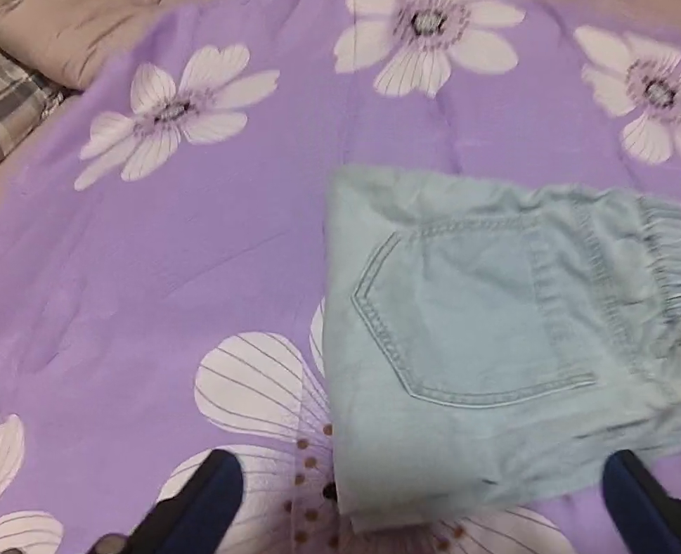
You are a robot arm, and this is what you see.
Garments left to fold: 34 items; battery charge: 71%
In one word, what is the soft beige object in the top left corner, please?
Pillow
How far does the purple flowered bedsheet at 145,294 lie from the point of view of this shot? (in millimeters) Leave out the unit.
281
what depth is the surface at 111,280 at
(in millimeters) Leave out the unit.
295
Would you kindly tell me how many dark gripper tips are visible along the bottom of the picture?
Two gripper tips
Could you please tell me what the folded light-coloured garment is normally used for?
Wearing on the legs
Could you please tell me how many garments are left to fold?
There are 34 items left to fold.
